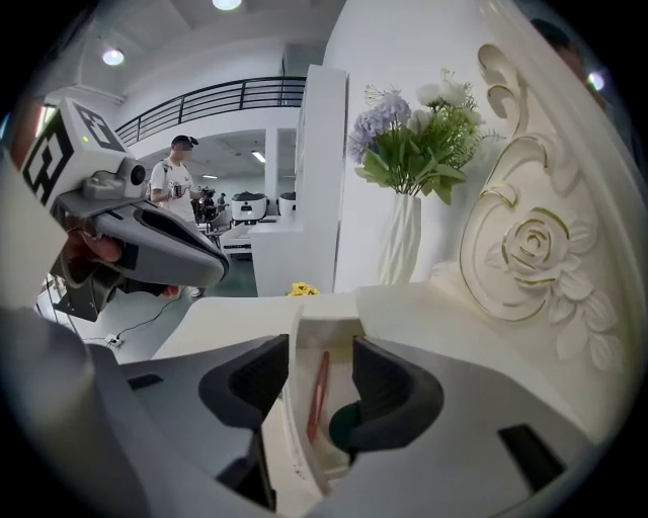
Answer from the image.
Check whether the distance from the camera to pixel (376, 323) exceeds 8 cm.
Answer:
Yes.
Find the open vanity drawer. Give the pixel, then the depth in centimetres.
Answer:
(340, 374), 15.1 cm
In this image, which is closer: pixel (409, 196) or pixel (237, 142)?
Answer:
Pixel (409, 196).
